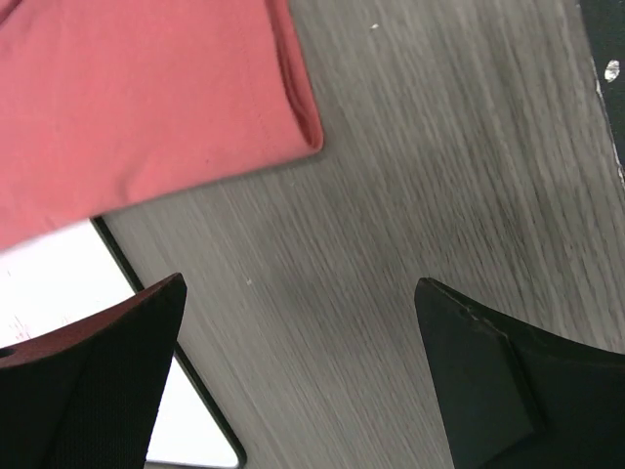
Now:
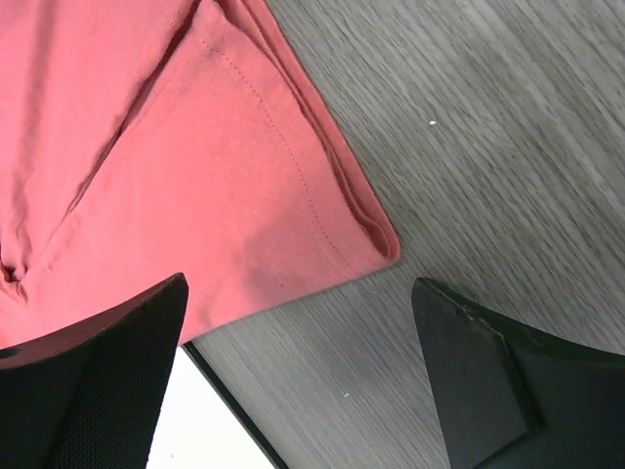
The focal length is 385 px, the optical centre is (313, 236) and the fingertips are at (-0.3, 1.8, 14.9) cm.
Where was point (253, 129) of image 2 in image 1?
out of view
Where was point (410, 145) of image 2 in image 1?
[351, 44]
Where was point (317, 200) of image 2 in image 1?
[256, 79]
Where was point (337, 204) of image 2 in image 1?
[274, 86]
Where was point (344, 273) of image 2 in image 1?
[269, 155]
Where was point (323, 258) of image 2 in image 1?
[252, 136]
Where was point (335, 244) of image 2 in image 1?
[265, 124]
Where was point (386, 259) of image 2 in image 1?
[308, 147]
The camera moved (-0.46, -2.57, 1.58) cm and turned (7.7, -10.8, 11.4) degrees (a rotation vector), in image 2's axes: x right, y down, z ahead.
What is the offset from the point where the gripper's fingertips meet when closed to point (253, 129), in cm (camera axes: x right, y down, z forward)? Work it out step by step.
Same point in image 1: out of view, so can't triangulate
Depth by eye ~ 16.4 cm
Right of the camera = (x - centre x) * depth / focal length = (253 - 313) * 16.4 / 385 = -2.6 cm
Down from the camera = (y - centre y) * depth / focal length = (129 - 236) * 16.4 / 385 = -4.6 cm
From the fingertips = (right, down, depth) - fingertips = (-2.6, -4.6, 16.4) - (-0.3, 1.8, 14.9) = (-2.3, -6.4, 1.5) cm
Between the fingers? no
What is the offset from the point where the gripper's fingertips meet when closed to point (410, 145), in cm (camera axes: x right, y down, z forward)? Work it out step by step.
Same point in image 1: (351, 44)
Lens distortion: small
Corrected for the turn = (351, 44) rotated by (-7.7, 10.8, -11.4) degrees = (389, 90)
Shift in y = 90 - 145 = -55 px
Pixels from centre = 90 - 236 = -146 px
Depth = (focal length * move down - pixels from centre * move ahead) / shift = (385 * (-2.57) - (-146) * 1.58) / (-55) = (-989.45 - (-230.68)) / (-55) = -758.77 / (-55) = 13.8 cm
Right of the camera = (x - centre x) * depth / focal length = (410 - 313) * 13.8 / 385 = 3.5 cm
Down from the camera = (y - centre y) * depth / focal length = (145 - 236) * 13.8 / 385 = -3.3 cm
From the fingertips = (right, down, depth) - fingertips = (3.5, -3.3, 13.8) - (-0.3, 1.8, 14.9) = (3.8, -5.1, -1.1) cm
Between the fingers? no
